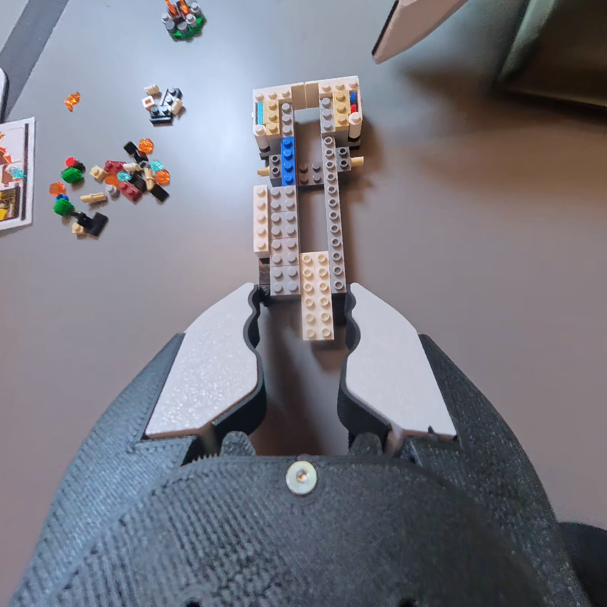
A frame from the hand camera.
Camera-to-spot at 121,269 range? (Unit: mm)
172 mm

Okay, the spot at 168,237 versus the spot at 280,335: which one's closer to the camera?
the spot at 280,335

How far off is the spot at 574,34 from whoever took this picture? (Unit: mm)
141 mm

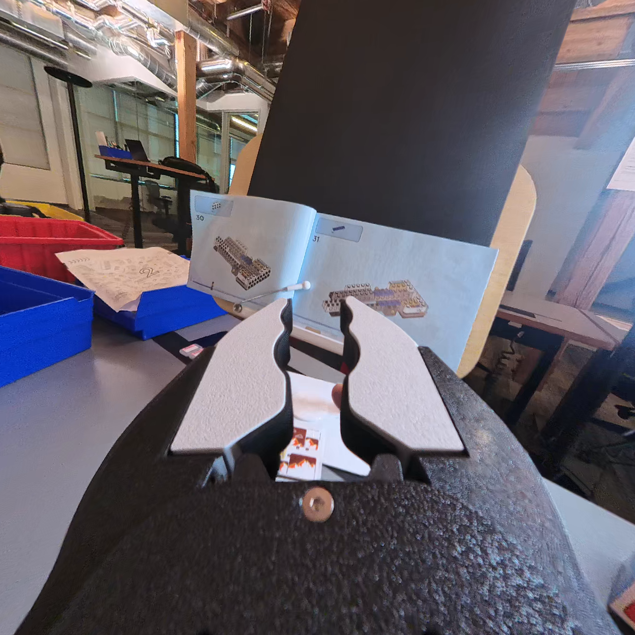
Camera-to-spot at 7,222 range? (Unit: mm)
671 mm

Okay, the spot at 63,24 versus the spot at 367,24: which one's closer to the camera?
the spot at 367,24

How far off is the spot at 142,34 from whoever took this picture? (Unit: mm)
3616 mm

